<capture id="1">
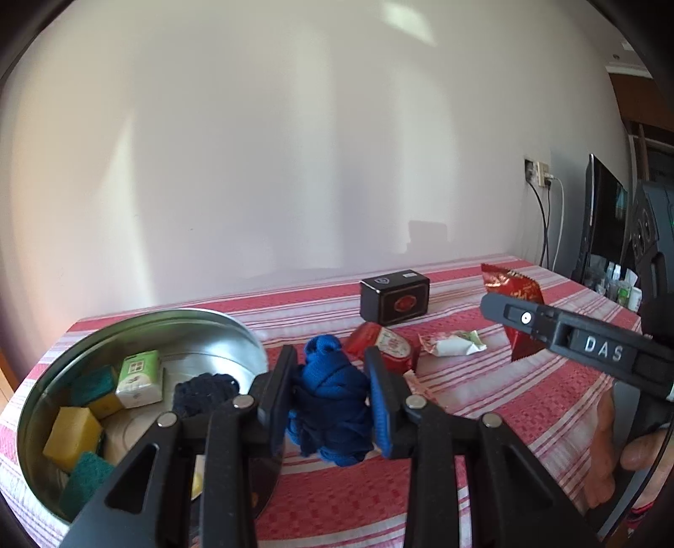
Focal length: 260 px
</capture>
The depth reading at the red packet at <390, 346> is 247 millimeters.
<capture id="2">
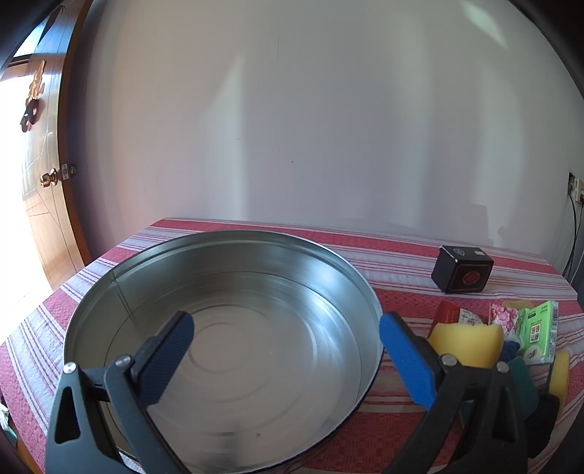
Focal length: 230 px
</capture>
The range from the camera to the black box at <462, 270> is 242 millimeters.
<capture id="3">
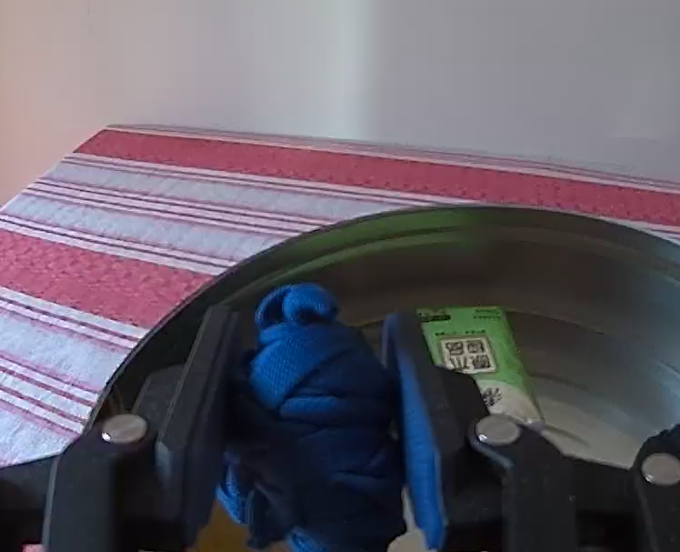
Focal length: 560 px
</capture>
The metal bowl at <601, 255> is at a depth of 233 millimeters.
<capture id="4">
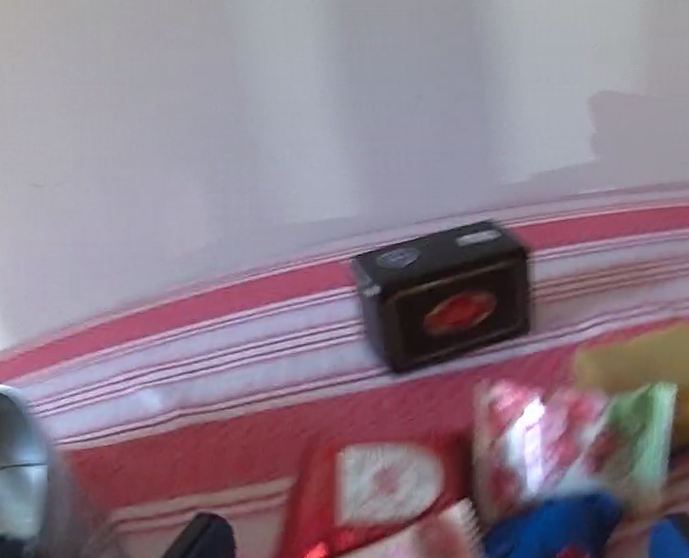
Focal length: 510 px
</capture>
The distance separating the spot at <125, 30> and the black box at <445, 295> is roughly 343 millimeters.
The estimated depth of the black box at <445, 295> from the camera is 259 millimeters.
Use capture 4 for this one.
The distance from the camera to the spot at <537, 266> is 357 millimeters.
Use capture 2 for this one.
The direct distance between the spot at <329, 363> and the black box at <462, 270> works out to 231 millimeters.
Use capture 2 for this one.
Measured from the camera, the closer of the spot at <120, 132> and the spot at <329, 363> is the spot at <329, 363>.
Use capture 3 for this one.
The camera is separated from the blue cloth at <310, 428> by 104 millimeters.
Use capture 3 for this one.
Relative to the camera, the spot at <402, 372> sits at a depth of 107 millimeters.
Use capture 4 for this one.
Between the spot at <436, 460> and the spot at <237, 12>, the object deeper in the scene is the spot at <237, 12>.
